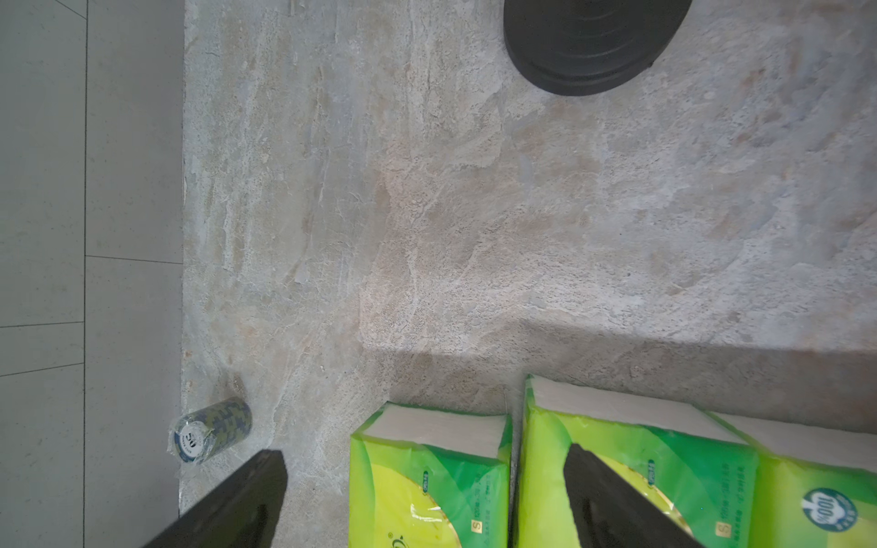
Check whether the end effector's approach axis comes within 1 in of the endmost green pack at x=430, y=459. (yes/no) No
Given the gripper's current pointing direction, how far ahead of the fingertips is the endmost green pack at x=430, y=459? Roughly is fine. 2 in
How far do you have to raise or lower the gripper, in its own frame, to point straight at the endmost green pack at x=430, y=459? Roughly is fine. 3 in down
